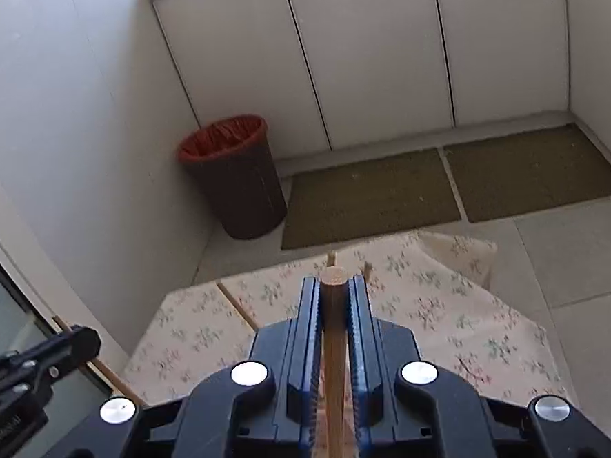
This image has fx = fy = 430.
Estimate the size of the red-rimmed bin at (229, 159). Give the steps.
Physical span ≈ 36.8 cm
Edges: (217, 121), (246, 239)
Apparent span = √((246 − 217)² + (239 − 121)²) = 122 px
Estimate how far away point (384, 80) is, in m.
1.229
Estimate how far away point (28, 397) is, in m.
0.125
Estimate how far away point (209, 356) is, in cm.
58.5
